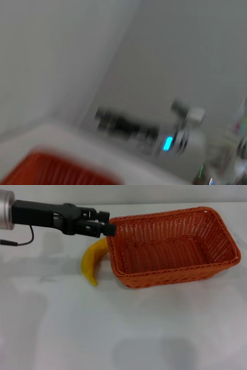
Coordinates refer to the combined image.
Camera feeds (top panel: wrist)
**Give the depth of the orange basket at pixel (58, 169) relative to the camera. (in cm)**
Around 41.2 cm

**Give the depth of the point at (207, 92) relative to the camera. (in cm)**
Around 96.8 cm

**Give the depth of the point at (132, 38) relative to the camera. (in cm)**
Around 95.9 cm

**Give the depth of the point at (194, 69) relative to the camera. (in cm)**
Around 95.8 cm

